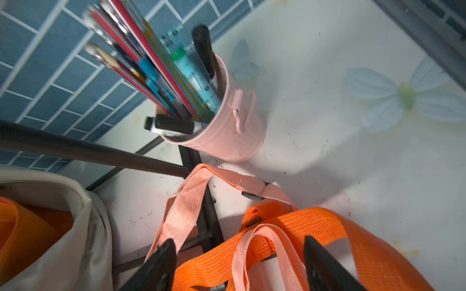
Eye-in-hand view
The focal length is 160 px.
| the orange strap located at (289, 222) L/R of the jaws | right |
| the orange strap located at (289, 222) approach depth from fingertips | 2.2 inches |
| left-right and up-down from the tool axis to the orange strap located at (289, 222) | right: 2.1 inches, then down: 1.8 inches |
